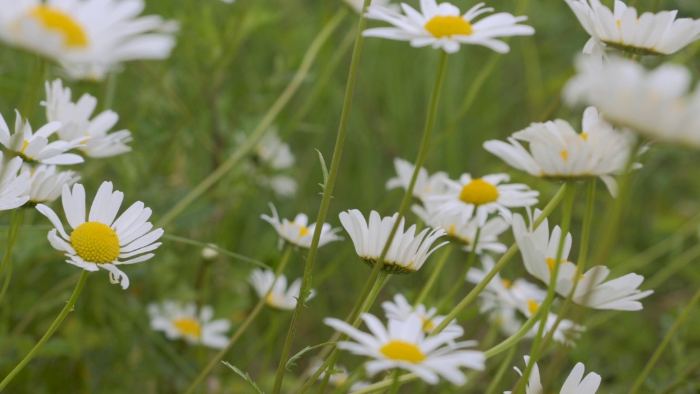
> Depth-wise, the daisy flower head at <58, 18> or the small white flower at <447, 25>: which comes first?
The daisy flower head
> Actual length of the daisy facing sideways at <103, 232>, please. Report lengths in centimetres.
3.7 centimetres
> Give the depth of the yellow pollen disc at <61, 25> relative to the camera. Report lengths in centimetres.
23.6 centimetres
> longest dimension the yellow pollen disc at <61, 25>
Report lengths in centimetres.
1.4 centimetres
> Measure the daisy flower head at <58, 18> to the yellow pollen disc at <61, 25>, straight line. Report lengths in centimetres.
0.3 centimetres
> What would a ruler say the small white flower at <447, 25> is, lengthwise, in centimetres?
4.6 centimetres
